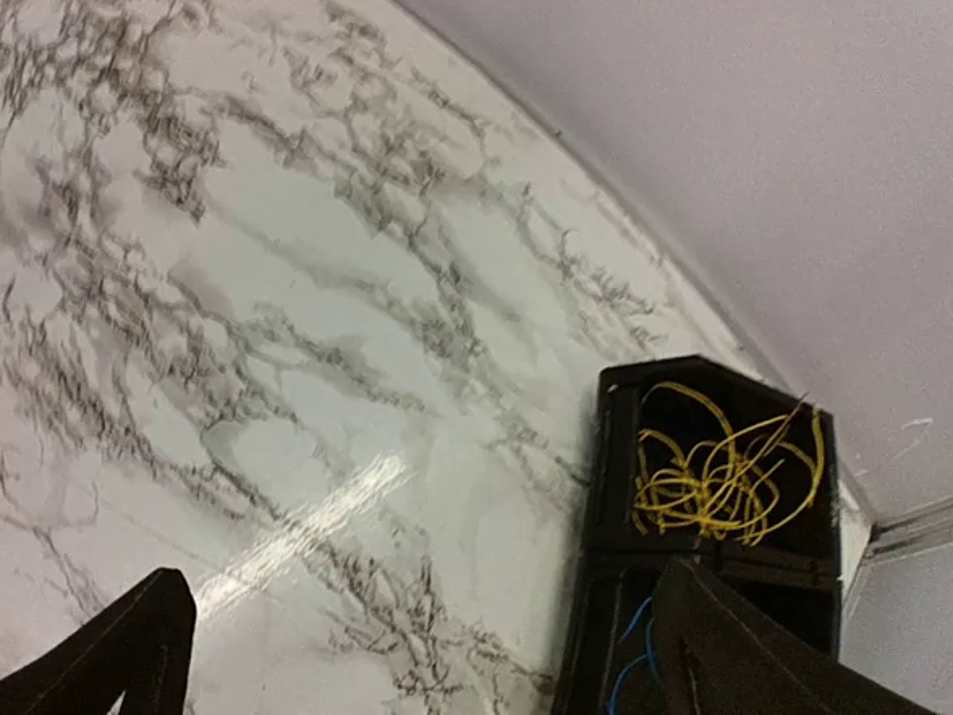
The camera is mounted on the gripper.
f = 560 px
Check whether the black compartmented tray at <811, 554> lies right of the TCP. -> yes
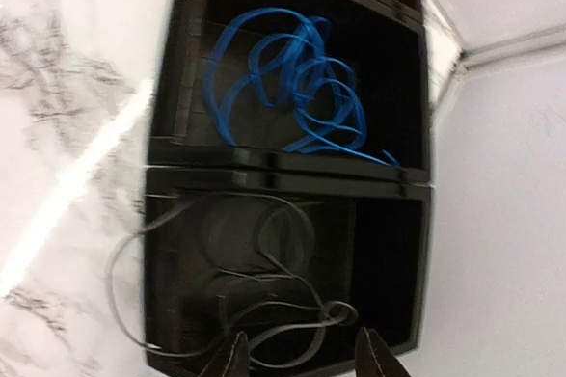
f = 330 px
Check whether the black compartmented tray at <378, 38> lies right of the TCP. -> yes
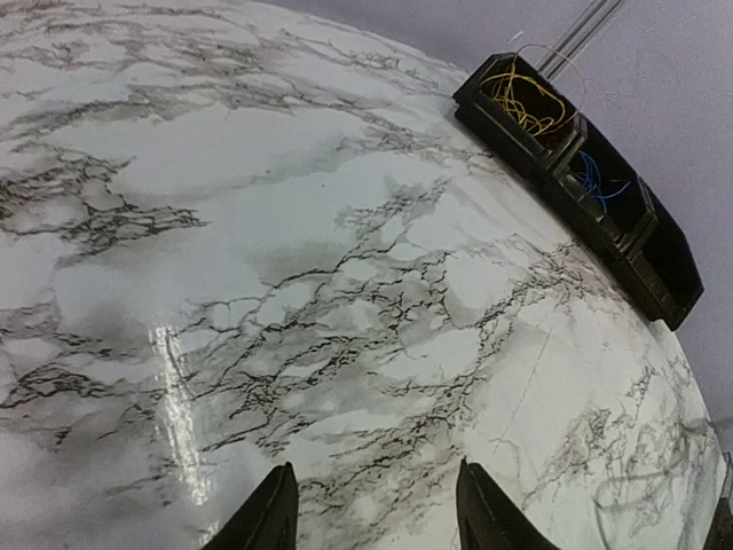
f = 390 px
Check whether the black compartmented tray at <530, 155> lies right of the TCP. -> yes
